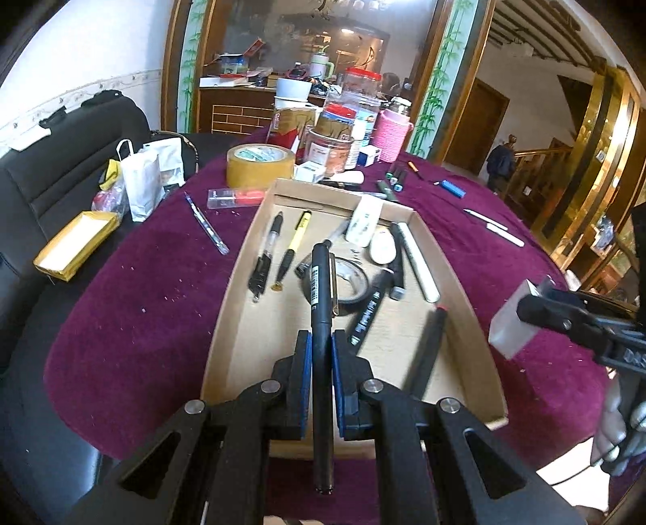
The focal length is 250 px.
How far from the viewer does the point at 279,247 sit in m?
0.263

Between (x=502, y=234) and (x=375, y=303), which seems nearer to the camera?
(x=375, y=303)

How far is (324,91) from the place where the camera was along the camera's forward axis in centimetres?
103.8

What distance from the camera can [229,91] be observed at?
102.3 centimetres

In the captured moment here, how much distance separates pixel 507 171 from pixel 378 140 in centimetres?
306.2

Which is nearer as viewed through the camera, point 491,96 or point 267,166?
point 267,166

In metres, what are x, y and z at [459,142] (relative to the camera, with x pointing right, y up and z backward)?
(2.764, 2.573, -3.915)

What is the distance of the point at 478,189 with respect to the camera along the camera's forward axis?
2.340 feet

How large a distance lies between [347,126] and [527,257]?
1.659ft

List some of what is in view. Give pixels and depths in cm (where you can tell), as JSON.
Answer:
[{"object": "shallow cardboard tray", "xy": [460, 283]}, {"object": "black pen", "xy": [321, 291], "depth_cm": 13.4}, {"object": "pink cup", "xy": [391, 135], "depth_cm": 55.1}, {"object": "tan tape roll", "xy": [261, 166], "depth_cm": 31.8}, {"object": "black sofa", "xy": [61, 170]}, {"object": "adapter", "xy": [513, 327], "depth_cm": 13.2}]

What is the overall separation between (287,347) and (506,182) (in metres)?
3.787

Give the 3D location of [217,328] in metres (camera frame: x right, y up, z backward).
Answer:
(-0.063, -0.034, -0.138)

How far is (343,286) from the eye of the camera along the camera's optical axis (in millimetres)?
240

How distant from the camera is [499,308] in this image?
0.930 feet

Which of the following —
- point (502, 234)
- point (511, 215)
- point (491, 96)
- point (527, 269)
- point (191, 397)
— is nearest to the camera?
point (191, 397)

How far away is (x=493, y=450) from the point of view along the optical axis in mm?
42

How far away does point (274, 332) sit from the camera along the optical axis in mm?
189

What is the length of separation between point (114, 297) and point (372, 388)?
0.763ft
